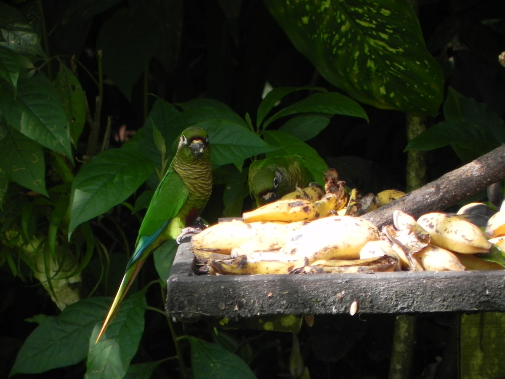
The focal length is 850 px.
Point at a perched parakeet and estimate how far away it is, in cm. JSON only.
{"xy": [171, 205], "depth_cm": 96.9}
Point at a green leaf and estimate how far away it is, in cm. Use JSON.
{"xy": [321, 107], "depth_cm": 100.1}
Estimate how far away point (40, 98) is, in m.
0.91
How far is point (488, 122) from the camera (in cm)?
103.1
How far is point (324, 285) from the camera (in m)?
0.61
